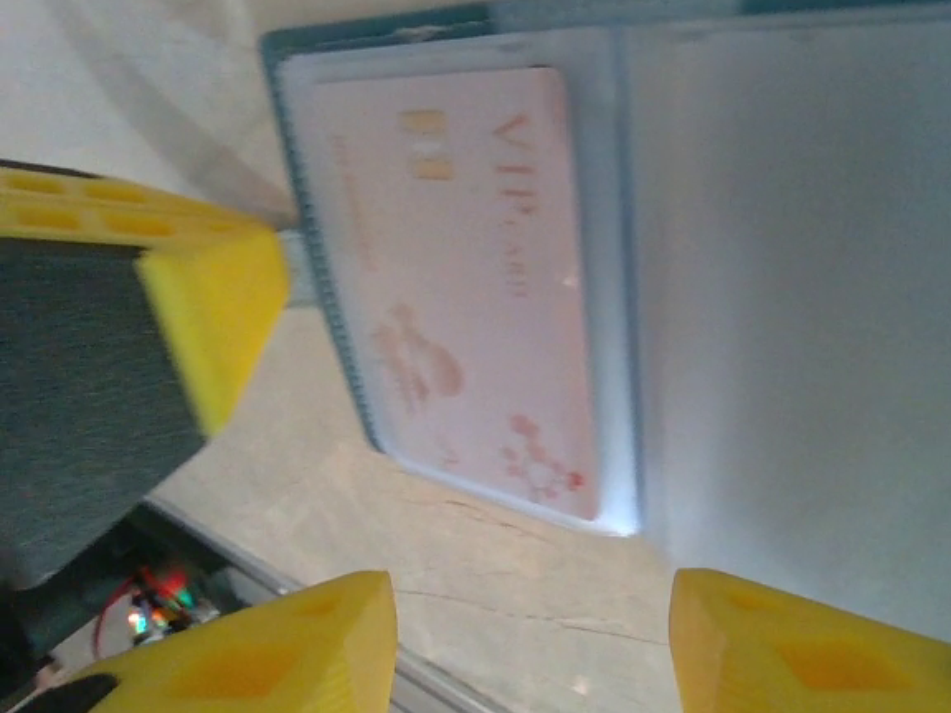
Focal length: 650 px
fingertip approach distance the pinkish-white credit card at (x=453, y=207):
46 millimeters
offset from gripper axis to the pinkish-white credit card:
left by 13 millimeters and up by 46 millimeters
